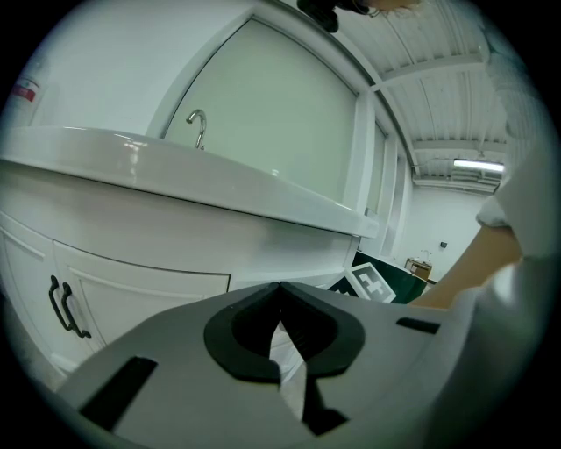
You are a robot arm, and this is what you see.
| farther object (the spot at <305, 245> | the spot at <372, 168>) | the spot at <372, 168> |
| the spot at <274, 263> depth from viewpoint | 0.205 metres |
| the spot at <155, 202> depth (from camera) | 0.111 metres |
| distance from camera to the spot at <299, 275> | 0.235 metres |
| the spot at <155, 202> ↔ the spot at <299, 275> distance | 0.243 metres |
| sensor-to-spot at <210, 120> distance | 0.558 metres |
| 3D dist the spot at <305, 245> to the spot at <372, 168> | 1.898 metres |
